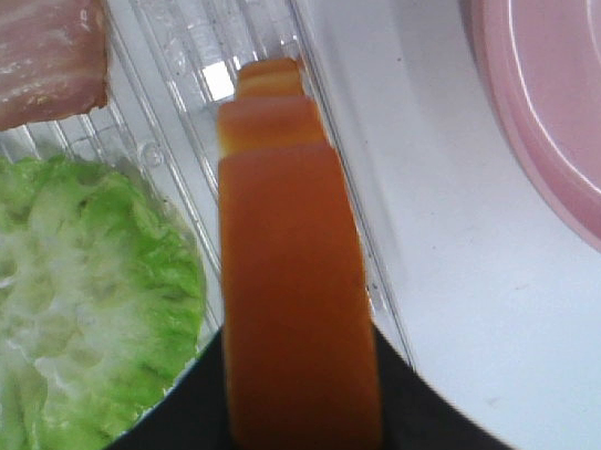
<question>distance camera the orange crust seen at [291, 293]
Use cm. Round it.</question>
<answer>The depth is 7 cm.</answer>
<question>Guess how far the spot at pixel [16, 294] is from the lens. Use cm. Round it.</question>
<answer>It's 18 cm away.</answer>
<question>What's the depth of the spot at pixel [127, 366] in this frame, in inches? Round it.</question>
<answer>I'd say 8 in.</answer>
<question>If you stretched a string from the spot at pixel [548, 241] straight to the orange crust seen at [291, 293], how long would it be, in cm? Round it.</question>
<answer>Straight line: 18 cm.</answer>
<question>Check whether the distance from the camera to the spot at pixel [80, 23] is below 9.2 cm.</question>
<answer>no</answer>
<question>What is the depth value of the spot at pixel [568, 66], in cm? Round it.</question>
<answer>Roughly 18 cm.</answer>
